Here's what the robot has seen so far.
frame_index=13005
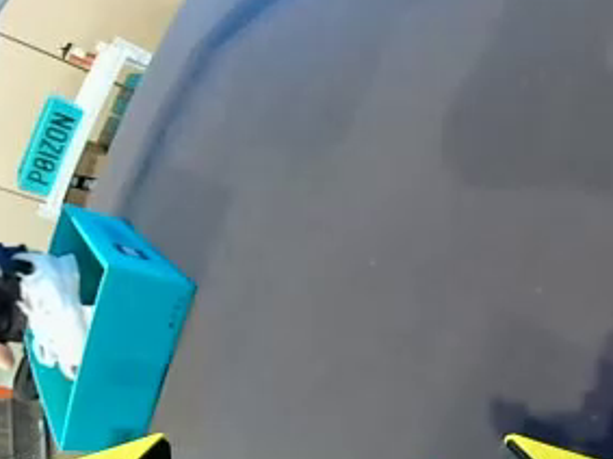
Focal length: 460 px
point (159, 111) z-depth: 947 millimetres
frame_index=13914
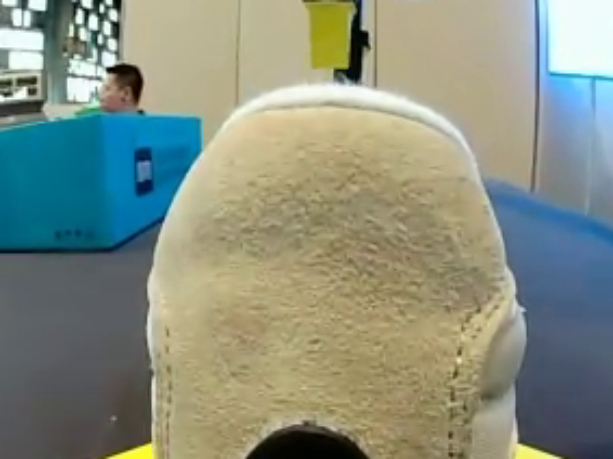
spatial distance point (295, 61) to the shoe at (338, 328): 2452 millimetres
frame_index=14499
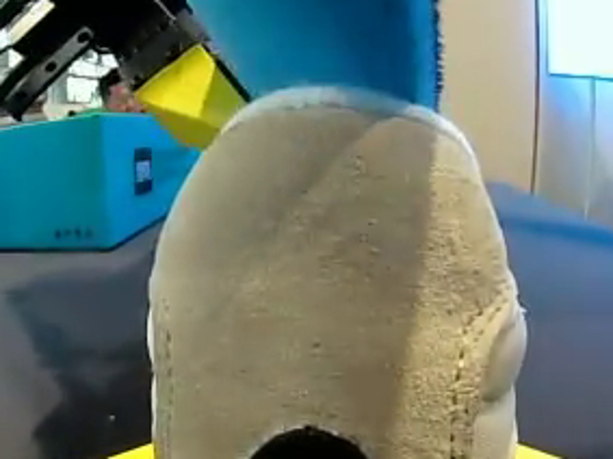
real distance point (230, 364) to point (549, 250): 462 millimetres
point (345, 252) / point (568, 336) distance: 244 millimetres
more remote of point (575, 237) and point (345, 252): point (575, 237)
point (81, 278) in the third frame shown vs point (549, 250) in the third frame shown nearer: point (81, 278) in the third frame shown
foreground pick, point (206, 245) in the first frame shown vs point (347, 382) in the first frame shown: point (347, 382) in the first frame shown
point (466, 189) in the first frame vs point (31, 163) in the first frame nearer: point (466, 189) in the first frame
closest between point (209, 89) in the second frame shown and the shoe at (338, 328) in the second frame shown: the shoe at (338, 328) in the second frame shown
